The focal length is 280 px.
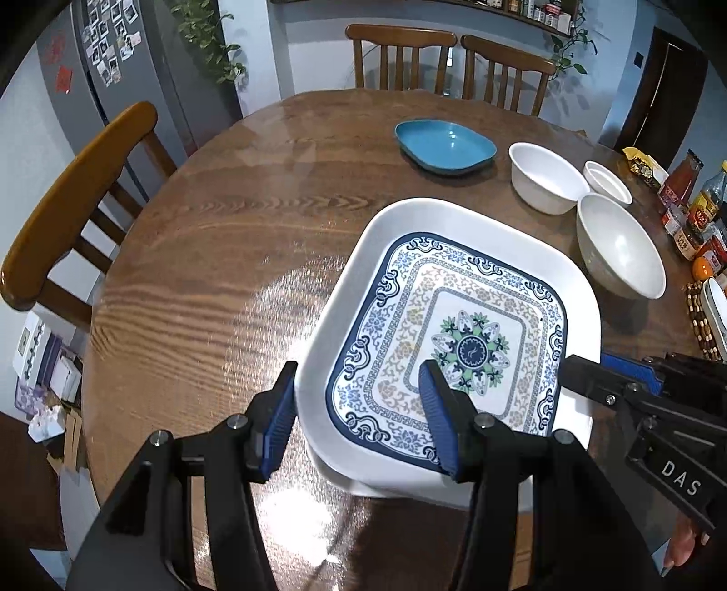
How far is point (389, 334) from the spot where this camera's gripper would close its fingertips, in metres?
0.021

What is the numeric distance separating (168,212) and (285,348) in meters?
0.271

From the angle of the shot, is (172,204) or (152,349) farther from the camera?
(172,204)

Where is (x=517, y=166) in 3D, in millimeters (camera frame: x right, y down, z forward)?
(169, -145, 252)

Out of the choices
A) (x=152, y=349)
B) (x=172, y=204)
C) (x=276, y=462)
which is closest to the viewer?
(x=276, y=462)

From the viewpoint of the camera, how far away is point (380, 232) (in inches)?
5.75

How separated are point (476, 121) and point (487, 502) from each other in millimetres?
552

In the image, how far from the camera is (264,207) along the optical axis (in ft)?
0.935

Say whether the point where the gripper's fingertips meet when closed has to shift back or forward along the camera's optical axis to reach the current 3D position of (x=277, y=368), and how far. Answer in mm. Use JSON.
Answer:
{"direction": "forward", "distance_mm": 64}

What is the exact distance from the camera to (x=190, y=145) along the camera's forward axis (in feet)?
2.829

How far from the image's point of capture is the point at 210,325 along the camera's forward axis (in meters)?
0.212

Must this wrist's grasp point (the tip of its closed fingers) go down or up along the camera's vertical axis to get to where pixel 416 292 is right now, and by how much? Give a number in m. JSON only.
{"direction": "up", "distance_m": 0.037}

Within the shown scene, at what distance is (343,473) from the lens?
0.091 meters

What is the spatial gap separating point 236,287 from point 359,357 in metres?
0.157

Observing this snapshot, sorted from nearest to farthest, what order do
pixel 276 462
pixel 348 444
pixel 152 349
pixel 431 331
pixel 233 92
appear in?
pixel 276 462
pixel 348 444
pixel 431 331
pixel 152 349
pixel 233 92

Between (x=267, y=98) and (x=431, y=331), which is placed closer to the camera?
(x=431, y=331)

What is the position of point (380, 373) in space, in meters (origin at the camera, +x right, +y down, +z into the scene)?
(0.007, 0.035, 0.125)

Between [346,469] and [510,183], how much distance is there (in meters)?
0.366

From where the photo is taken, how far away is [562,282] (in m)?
0.142

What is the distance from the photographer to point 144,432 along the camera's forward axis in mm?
159

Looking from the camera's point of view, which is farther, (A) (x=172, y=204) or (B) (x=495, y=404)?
(A) (x=172, y=204)

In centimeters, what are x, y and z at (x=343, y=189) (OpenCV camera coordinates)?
(-2.4, -12.0, 29.6)

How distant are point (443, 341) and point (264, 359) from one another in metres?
0.134

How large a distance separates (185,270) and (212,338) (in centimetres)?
9.3

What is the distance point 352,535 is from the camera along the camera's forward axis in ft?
0.434

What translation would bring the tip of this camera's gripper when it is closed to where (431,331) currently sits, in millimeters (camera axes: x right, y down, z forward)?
(33, -18, 5)

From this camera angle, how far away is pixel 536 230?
0.268 meters
